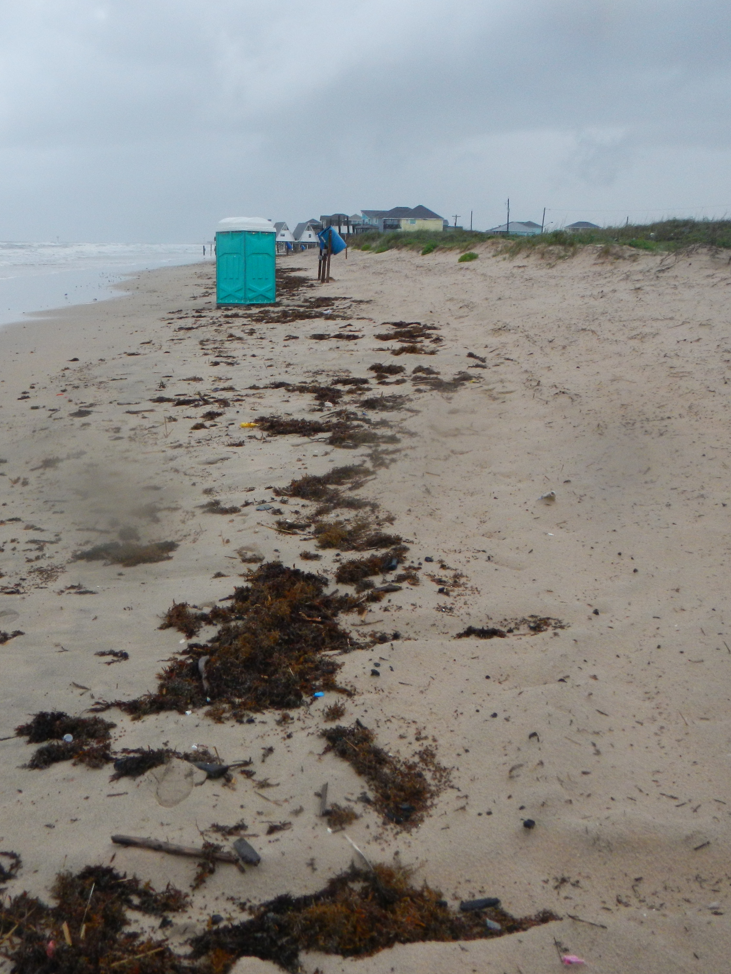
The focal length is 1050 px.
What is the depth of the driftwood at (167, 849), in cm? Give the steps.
Endpoints: (111, 837), (239, 858)
True size: about 34.9 cm
Apparent size = sqrt((239 - 111)^2 + (858 - 837)^2) = 130 px
Distance from the camera = focal length * true size / apparent size = 1050 * 34.9 / 130 = 281.9 cm
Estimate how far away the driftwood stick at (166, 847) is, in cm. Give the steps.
Endpoints: (110, 838), (239, 859)
True size: about 35.0 cm
Apparent size = sqrt((239 - 110)^2 + (859 - 838)^2) = 131 px
Distance from the camera = focal length * true size / apparent size = 1050 * 35.0 / 131 = 280.5 cm
